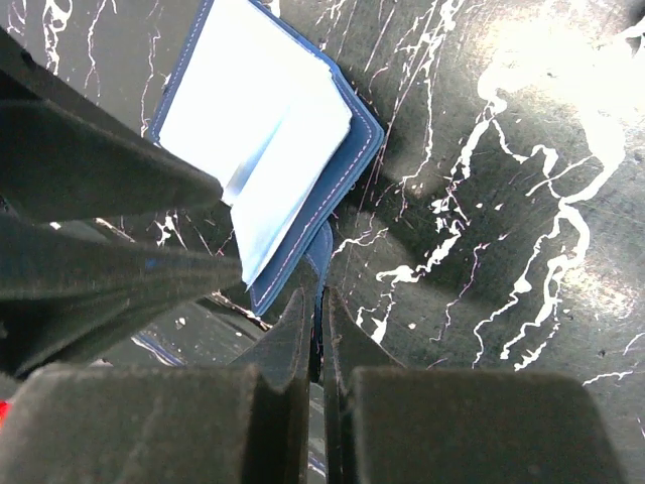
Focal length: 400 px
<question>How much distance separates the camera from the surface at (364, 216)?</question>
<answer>210mm</answer>
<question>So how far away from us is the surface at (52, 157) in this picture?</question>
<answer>126mm</answer>
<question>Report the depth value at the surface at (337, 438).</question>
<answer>53mm</answer>
